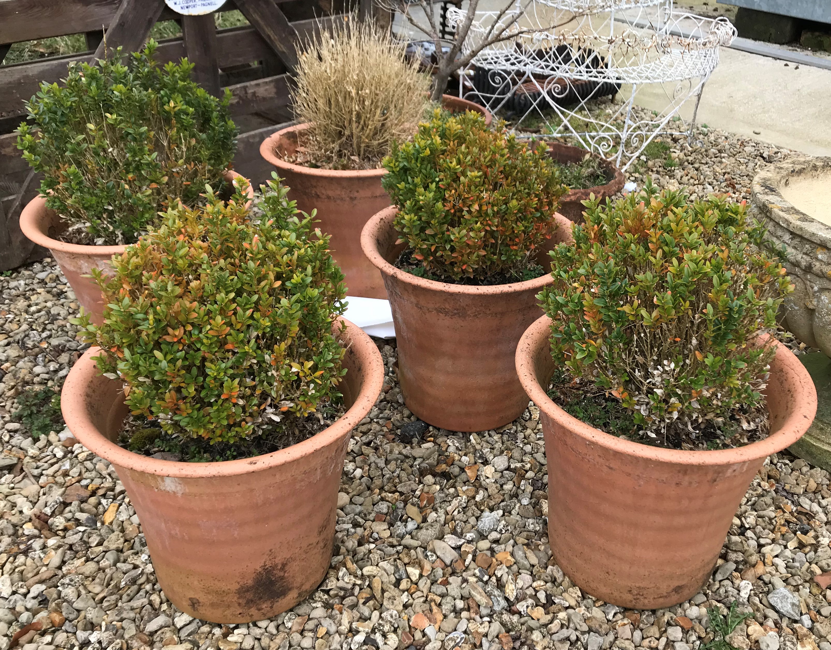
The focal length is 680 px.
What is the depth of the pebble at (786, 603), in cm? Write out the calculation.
Opposite edges: (769, 594), (800, 615)
Physical size: about 12.8 cm
Apparent size = sqrt((800 - 769)^2 + (615 - 594)^2) = 37 px
Distance = focal length * physical size / apparent size = 680 * 12.8 / 37 = 235.2 cm
